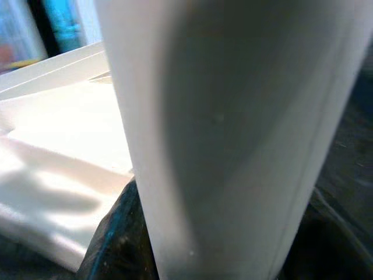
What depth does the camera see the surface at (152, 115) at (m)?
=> 0.053 metres.
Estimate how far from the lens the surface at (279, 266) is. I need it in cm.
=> 6.3 centimetres.
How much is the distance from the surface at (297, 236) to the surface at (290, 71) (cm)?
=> 4.3 centimetres.
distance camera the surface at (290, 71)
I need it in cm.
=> 4.6 centimetres.
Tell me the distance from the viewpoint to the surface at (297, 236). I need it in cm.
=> 6.2 centimetres.
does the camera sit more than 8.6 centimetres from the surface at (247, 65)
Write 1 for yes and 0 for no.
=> 0
